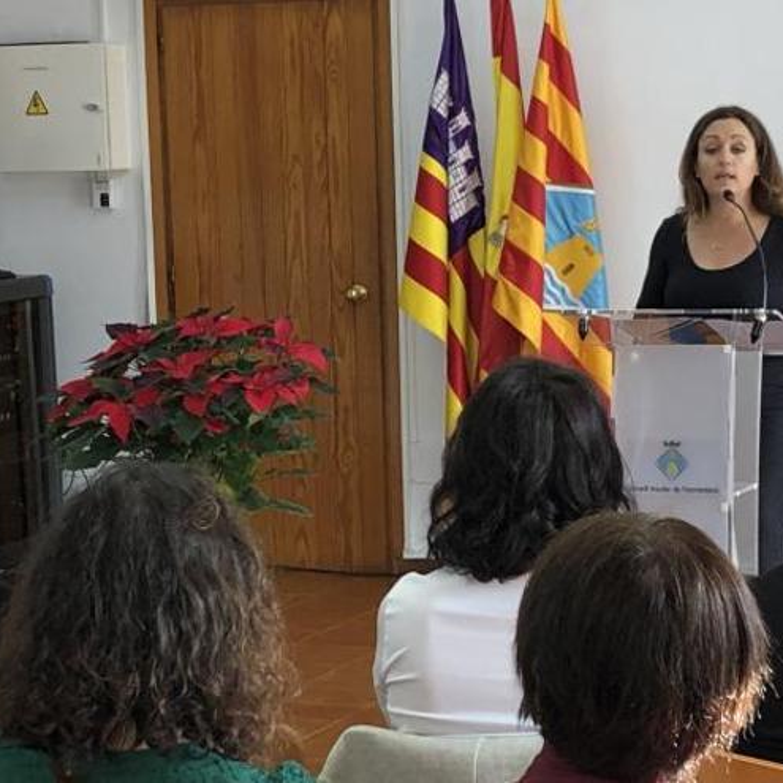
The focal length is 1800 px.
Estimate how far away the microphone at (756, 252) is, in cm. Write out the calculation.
Opposite edges: (727, 189), (758, 341)
True size across the view ≈ 36.4 cm
Size in pixels = √((758 - 727)² + (341 - 189)²) = 155 px
Distance from the camera = focal length × true size / size in pixels = 1800 × 36.4 / 155 = 422.7 cm
